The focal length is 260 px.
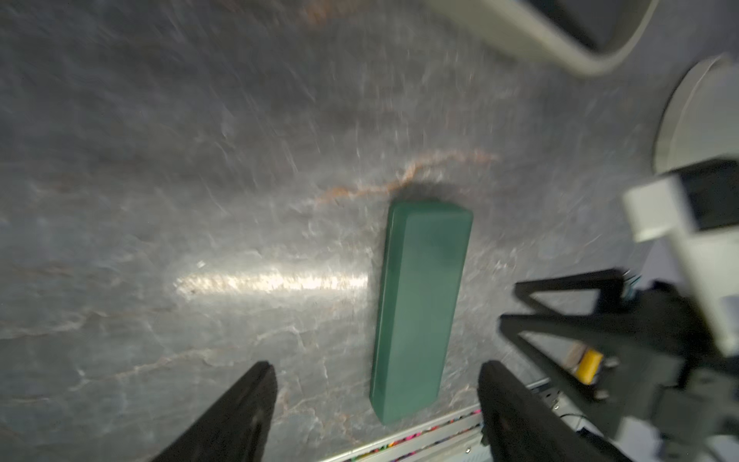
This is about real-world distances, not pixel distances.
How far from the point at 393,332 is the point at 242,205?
0.15 meters

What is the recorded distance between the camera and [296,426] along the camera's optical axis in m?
0.23

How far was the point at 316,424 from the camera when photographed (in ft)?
0.80

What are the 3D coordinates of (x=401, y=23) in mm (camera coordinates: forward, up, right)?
(171, 126, 19)

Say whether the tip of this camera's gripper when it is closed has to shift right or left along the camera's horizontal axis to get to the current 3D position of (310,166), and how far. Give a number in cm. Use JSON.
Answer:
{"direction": "left", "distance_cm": 4.1}

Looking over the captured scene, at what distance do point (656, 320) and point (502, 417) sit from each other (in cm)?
12.2

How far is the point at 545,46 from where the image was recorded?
0.498 ft

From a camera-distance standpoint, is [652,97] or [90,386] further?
[652,97]

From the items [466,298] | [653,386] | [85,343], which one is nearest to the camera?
[653,386]

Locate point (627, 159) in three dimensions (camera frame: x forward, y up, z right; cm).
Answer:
(35.2, 8.7, 34.8)

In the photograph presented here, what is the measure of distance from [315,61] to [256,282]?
0.14 meters

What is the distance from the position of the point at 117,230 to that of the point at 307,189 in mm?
103

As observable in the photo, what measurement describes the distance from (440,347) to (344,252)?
0.437 feet

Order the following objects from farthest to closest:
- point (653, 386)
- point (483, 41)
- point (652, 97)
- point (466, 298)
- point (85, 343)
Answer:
point (652, 97) > point (466, 298) > point (483, 41) > point (85, 343) > point (653, 386)

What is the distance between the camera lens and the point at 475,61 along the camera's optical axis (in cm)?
20.3

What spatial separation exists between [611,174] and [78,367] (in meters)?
0.54

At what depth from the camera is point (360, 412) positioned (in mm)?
264

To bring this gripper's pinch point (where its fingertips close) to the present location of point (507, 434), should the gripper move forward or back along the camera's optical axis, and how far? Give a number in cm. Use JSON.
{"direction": "back", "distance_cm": 1.7}

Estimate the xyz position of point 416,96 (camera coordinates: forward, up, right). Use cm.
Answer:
(19.1, 9.0, 3.3)

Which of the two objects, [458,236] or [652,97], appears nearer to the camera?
[458,236]

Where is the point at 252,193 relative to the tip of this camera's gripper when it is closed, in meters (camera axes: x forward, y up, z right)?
(0.066, 0.070, -0.075)

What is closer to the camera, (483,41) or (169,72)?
(169,72)

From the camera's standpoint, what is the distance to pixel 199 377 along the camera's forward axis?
0.591 ft

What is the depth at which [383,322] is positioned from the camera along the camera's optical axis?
8.84 inches

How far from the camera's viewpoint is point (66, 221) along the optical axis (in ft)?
0.42

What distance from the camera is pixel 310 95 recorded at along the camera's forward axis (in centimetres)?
15.9

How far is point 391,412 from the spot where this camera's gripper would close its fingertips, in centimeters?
18.7
